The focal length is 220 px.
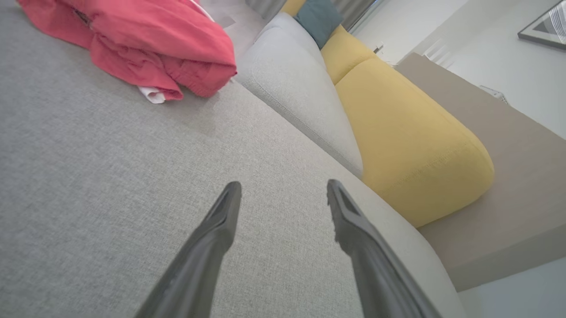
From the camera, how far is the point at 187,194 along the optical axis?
0.196 meters

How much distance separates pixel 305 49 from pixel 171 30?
1.391 m

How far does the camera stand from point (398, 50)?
71.06 inches

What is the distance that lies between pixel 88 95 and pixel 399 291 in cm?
26.6

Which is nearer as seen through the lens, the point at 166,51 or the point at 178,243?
the point at 178,243

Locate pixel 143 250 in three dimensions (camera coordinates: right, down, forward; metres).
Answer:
(-0.100, 0.059, 0.153)

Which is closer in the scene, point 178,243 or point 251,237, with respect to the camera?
point 178,243

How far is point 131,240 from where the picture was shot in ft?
0.497

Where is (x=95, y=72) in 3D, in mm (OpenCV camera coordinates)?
(-187, -96, 207)

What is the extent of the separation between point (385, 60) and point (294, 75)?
1.544 meters

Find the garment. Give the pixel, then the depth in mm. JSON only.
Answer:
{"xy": [132, 40], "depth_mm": 199}

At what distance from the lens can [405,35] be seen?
1.842m

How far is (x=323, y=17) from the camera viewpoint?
2341 millimetres

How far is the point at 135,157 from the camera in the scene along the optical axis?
184 millimetres

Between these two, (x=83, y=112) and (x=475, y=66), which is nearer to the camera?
(x=83, y=112)

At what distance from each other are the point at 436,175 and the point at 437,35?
4.962 feet

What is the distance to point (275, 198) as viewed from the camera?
0.269 meters

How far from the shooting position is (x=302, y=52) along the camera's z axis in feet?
3.957
